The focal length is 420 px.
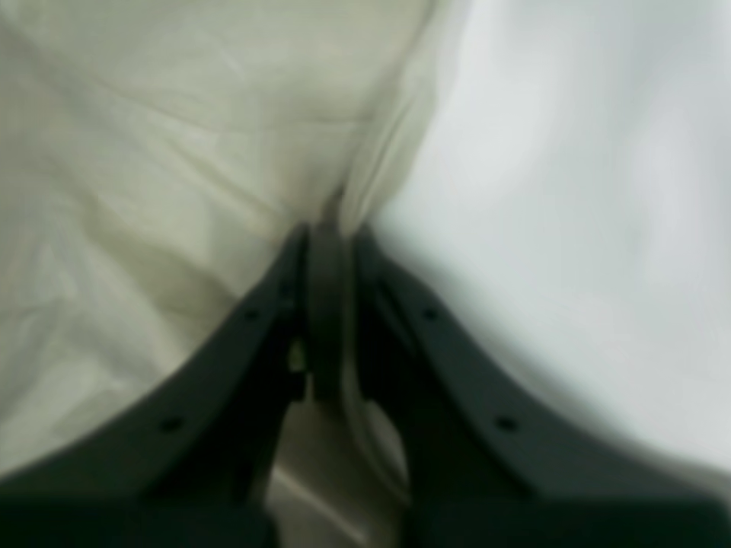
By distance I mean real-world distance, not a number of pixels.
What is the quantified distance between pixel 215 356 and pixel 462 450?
43 millimetres

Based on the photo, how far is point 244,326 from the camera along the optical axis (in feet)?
0.258

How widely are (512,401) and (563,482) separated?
1.5cm

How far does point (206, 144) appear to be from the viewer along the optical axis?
131 millimetres

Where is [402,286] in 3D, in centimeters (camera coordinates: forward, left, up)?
(9.2, -0.8, -0.3)

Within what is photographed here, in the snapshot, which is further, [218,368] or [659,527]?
[218,368]

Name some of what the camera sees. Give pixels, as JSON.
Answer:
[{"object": "T-shirt", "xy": [83, 189]}]

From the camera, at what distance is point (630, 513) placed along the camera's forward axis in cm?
3.8

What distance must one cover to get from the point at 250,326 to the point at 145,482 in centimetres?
3.6

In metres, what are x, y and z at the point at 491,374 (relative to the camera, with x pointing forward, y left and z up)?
(0.069, -0.020, -0.016)

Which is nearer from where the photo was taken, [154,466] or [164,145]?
[154,466]

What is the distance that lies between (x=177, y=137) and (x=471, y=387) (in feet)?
0.391

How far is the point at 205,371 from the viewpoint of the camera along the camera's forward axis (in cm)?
6.7

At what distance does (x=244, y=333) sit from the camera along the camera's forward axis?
3.02 inches

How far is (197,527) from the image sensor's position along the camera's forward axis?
0.037 m

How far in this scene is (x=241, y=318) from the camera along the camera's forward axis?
8.1cm

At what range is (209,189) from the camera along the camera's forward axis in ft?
0.429

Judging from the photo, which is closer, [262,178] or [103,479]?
[103,479]
